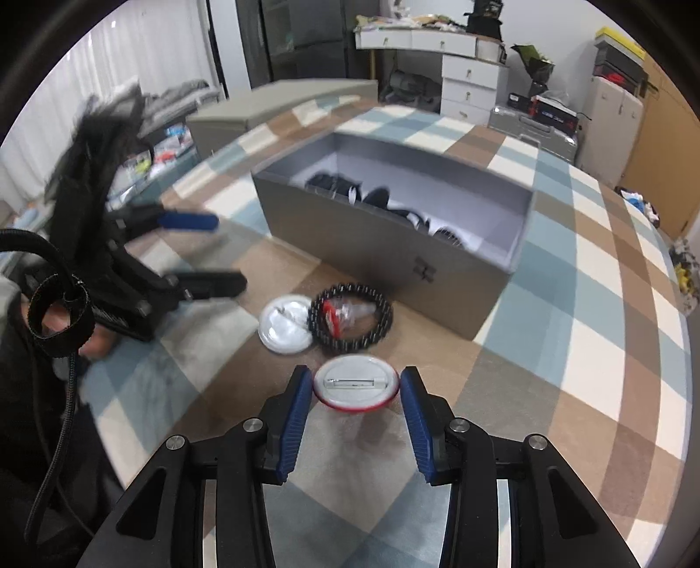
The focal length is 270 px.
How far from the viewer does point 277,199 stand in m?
0.176

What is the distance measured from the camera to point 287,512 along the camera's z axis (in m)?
0.105

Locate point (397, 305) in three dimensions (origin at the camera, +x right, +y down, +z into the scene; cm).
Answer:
(2.6, 0.1, 17.5)

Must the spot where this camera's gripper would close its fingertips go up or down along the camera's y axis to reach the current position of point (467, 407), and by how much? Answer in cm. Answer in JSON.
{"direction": "down", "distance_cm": 2.1}

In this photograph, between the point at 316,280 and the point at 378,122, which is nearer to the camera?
the point at 316,280

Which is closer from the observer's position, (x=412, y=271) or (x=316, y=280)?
(x=412, y=271)

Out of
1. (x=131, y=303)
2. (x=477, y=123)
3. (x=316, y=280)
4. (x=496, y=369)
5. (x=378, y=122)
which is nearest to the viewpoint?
(x=131, y=303)

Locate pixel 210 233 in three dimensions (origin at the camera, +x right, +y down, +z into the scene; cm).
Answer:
(-14.7, -7.0, 23.5)

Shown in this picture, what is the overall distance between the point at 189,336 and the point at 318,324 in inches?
4.02

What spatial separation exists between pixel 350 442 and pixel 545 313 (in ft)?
0.527

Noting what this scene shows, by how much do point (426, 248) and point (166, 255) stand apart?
249mm

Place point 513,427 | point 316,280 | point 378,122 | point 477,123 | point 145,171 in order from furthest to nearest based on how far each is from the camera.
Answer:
1. point 477,123
2. point 145,171
3. point 378,122
4. point 316,280
5. point 513,427

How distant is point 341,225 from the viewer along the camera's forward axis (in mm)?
156

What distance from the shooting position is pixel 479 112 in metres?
1.171

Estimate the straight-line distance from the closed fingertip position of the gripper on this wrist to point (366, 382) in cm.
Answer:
0.5

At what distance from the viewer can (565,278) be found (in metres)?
0.182

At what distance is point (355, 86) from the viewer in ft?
1.508

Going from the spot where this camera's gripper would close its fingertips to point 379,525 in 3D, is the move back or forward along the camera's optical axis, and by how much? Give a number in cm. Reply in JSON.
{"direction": "back", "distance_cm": 2.9}

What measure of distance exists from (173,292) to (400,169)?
19.3cm

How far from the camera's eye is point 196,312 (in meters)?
0.180

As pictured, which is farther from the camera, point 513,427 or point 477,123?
point 477,123

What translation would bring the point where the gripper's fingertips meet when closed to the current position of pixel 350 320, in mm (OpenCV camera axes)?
(-5, -27, 27)

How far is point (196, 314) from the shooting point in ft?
0.588

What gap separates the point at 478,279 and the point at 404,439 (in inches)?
3.52

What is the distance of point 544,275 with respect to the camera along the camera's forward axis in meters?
0.184

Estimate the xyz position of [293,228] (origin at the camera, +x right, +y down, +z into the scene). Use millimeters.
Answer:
(-48, -56, 192)

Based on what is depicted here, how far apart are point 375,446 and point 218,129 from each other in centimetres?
63.1
